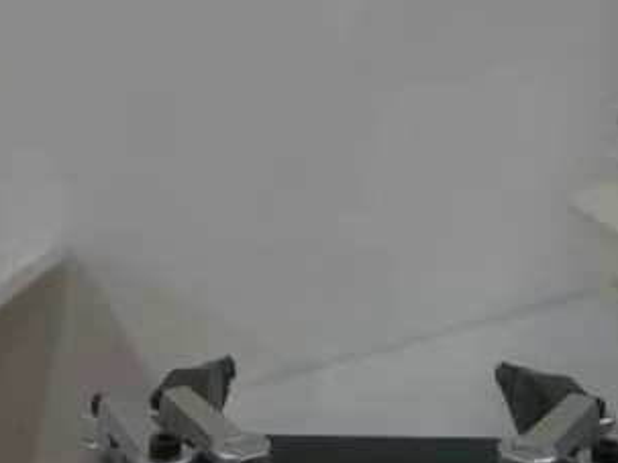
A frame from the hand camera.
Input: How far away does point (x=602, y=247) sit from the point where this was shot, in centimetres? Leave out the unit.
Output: 64.4
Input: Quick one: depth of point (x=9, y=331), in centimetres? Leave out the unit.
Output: 73.0
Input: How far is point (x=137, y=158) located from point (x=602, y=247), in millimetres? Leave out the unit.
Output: 464
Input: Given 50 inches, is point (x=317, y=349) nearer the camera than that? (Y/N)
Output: Y.
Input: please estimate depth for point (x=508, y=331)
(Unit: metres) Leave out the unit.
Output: 0.644
